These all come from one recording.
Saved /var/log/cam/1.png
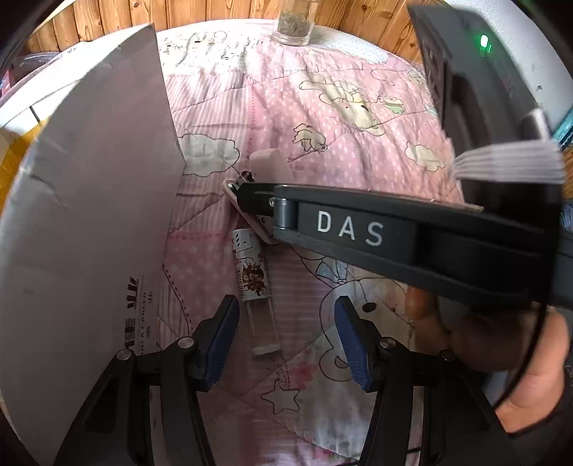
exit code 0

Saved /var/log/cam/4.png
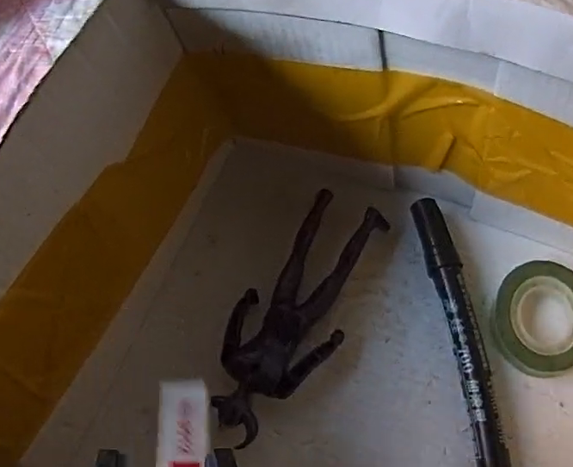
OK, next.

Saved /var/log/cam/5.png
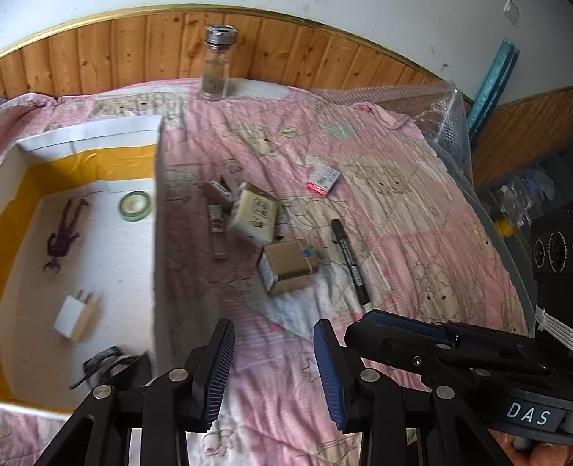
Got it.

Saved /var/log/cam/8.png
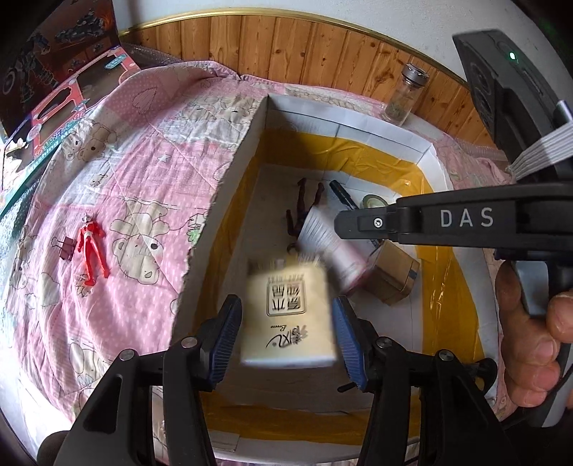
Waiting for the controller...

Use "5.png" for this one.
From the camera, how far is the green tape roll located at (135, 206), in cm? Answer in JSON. {"answer_cm": 30.9}
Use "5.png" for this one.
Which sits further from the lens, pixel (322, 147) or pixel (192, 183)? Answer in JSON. {"answer": "pixel (322, 147)"}
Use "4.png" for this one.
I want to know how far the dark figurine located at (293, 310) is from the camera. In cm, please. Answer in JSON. {"answer_cm": 22.5}
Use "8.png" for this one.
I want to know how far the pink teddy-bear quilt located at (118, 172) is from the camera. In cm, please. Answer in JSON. {"answer_cm": 27.5}
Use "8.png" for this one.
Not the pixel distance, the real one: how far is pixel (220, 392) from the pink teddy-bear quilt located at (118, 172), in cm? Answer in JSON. {"answer_cm": 35.5}
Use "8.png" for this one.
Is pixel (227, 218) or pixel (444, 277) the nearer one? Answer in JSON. {"answer": "pixel (227, 218)"}
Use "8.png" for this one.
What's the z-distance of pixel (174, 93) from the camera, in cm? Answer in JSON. {"answer_cm": 39.3}
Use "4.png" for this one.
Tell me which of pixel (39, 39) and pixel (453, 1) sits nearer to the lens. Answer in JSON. {"answer": "pixel (453, 1)"}
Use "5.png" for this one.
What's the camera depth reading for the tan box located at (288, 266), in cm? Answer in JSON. {"answer_cm": 27.6}
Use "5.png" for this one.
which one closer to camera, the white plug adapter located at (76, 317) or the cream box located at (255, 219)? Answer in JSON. {"answer": "white plug adapter"}
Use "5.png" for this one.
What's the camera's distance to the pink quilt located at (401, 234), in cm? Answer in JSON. {"answer_cm": 43.2}
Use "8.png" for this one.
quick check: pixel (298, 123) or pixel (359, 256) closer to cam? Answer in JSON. {"answer": "pixel (359, 256)"}
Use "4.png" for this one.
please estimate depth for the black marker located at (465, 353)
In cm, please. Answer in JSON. {"answer_cm": 20.1}
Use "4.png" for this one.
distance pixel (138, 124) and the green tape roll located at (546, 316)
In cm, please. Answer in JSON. {"answer_cm": 18.7}
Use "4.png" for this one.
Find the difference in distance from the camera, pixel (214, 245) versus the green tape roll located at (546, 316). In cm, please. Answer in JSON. {"answer_cm": 4.3}
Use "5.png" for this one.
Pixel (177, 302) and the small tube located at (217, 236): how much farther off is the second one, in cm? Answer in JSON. {"answer_cm": 6.3}
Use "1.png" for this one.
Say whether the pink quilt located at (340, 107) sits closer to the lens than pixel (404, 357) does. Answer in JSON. {"answer": false}
